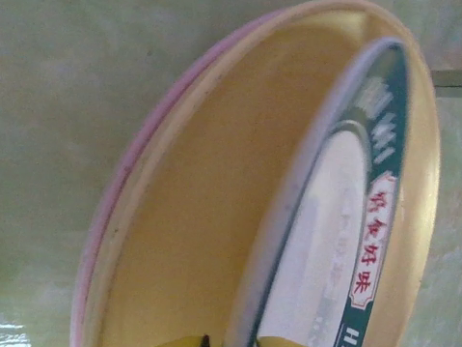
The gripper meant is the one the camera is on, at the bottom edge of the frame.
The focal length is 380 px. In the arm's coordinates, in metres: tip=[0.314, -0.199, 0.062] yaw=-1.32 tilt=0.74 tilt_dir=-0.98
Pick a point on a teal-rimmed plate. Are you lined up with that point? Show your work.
Teal-rimmed plate: at (319, 262)
Going straight down, the gripper lands at: (152, 276)
Offset right in the image ≈ 0.085 m
Offset up in the image ≈ -0.016 m (measured parallel to the ground, though from here the point appears above the landing spot)
Image right, in the arm's axes = (cos(yaw), sin(yaw)) = (cos(-1.32), sin(-1.32)) = (0.248, -0.969)
Image up, in the arm's axes = (-sin(yaw), cos(yaw)) = (0.969, 0.248)
Move = offset right × image right + offset up × image up = 0.085 × (0.248, -0.969) + (-0.016) × (0.969, 0.248) = (0.006, -0.086) m
Target = tip + move = (0.314, -0.199) + (0.006, -0.086) = (0.320, -0.285) m
Length of the move = √(0.006² + (-0.086)²) = 0.086 m
Lined up (within 0.02 m)? 0.086 ≥ 0.02, so no
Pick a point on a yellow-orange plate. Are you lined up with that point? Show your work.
Yellow-orange plate: at (208, 184)
Going straight down, the gripper lands at: (152, 276)
Offset right in the image ≈ 0.025 m
Offset up in the image ≈ 0.028 m
Image right, in the arm's axes = (cos(yaw), sin(yaw)) = (cos(-1.32), sin(-1.32)) = (0.248, -0.969)
Image up, in the arm's axes = (-sin(yaw), cos(yaw)) = (0.969, 0.248)
Move = offset right × image right + offset up × image up = 0.025 × (0.248, -0.969) + 0.028 × (0.969, 0.248) = (0.033, -0.017) m
Target = tip + move = (0.314, -0.199) + (0.033, -0.017) = (0.347, -0.216) m
Length of the move = √(0.033² + (-0.017)²) = 0.037 m
Lined up (within 0.02 m)? 0.037 ≥ 0.02, so no
